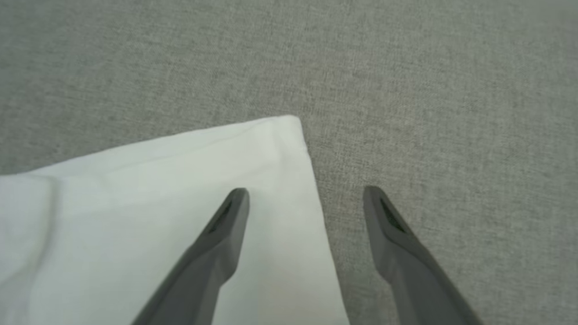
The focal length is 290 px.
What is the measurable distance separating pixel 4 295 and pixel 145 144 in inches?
2.90

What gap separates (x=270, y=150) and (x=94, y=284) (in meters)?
0.08

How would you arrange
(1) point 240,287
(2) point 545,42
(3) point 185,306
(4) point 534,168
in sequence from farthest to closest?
(2) point 545,42, (4) point 534,168, (1) point 240,287, (3) point 185,306

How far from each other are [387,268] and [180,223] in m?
0.08

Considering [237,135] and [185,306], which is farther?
[237,135]

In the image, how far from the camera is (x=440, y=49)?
148 mm

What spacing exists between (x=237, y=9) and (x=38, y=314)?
15.5 cm

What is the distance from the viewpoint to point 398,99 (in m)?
0.14

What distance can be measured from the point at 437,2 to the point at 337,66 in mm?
79

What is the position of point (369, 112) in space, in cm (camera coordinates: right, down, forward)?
(3.7, -2.3, 13.2)

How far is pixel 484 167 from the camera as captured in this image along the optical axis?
12.7 centimetres

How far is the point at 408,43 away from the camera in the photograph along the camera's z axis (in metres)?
0.15

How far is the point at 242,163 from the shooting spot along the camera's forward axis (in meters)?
0.12

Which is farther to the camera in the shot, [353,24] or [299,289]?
[353,24]

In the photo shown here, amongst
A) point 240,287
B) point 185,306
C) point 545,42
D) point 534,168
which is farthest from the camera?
point 545,42

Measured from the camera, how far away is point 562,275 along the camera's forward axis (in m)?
0.12

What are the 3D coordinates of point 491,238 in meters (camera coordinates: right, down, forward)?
(0.086, 0.032, 0.117)

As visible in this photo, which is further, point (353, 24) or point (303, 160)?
point (353, 24)

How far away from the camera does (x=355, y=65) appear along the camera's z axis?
140mm

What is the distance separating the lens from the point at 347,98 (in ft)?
0.44

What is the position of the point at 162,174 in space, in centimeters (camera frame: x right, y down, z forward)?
(-5.1, 0.5, 11.5)

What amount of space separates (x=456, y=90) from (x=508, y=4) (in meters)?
0.08

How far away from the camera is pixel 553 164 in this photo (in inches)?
5.12
